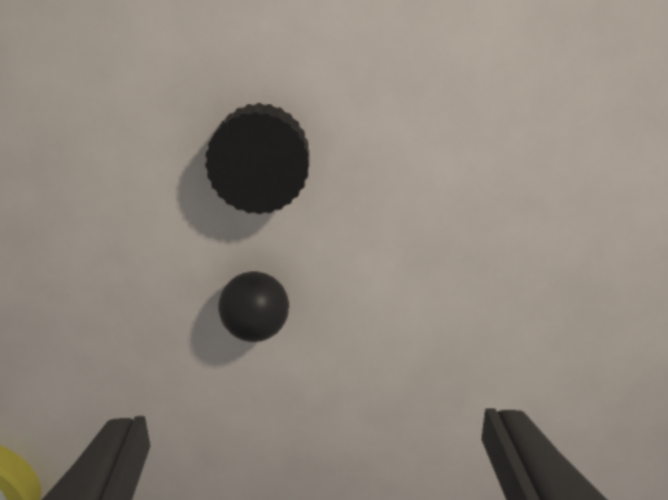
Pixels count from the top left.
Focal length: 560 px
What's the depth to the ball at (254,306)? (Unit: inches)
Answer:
12.4 in
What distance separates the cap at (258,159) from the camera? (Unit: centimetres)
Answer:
29.4 cm
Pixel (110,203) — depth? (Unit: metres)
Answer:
0.328 m
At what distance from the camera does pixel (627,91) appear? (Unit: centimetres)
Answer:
31.7 cm
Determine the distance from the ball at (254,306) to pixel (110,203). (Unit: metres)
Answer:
0.107 m
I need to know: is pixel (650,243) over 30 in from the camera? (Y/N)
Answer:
N
